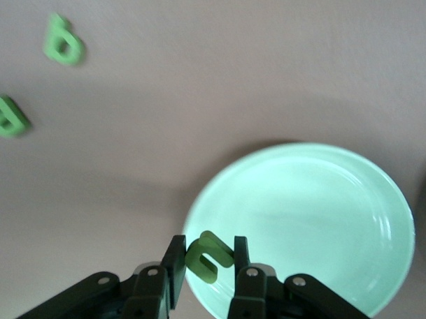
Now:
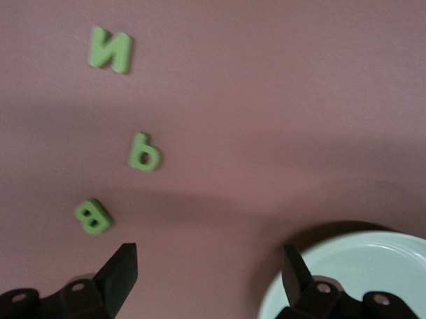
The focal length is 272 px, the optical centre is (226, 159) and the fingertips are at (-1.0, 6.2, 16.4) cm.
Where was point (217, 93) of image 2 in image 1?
out of view
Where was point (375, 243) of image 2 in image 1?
[302, 155]
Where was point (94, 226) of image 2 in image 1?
[5, 127]
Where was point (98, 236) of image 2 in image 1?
[11, 140]
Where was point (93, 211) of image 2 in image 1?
[5, 110]
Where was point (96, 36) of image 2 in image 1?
out of view
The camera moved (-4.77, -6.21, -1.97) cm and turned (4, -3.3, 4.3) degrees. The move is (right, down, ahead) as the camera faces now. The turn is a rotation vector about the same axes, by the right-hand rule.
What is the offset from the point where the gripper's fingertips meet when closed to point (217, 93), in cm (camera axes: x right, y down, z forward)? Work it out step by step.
Same point in image 1: out of view, so can't triangulate
Estimated depth ~ 23.0 cm
Right of the camera = (x - centre x) * depth / focal length = (217 - 226) * 23.0 / 272 = -0.8 cm
Down from the camera = (y - centre y) * depth / focal length = (93 - 159) * 23.0 / 272 = -5.6 cm
From the fingertips = (right, down, depth) - fingertips = (-0.8, -5.6, 23.0) - (-1.0, 6.2, 16.4) = (0.2, -11.8, 6.6) cm
Between the fingers? no
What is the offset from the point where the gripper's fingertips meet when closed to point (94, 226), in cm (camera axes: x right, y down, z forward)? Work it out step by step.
Same point in image 1: (5, 127)
Lens distortion: small
Corrected for the turn = (5, 127) rotated by (-4, 3.3, -4.3) degrees = (30, 162)
Parallax in x = 30 - 94 = -64 px
Pixels from centre = 30 - 226 = -196 px
Depth = (focal length * move right - pixels from centre * move ahead) / parallax = (272 * (-4.77) - (-196) * (-1.97)) / (-64) = (-1297.44 - 386.12) / (-64) = -1683.56 / (-64) = 26.3 cm
Right of the camera = (x - centre x) * depth / focal length = (94 - 226) * 26.3 / 272 = -12.8 cm
Down from the camera = (y - centre y) * depth / focal length = (226 - 159) * 26.3 / 272 = 6.5 cm
From the fingertips = (right, down, depth) - fingertips = (-12.8, 6.5, 26.3) - (-1.0, 6.2, 16.4) = (-11.8, 0.3, 9.9) cm
Between the fingers? no
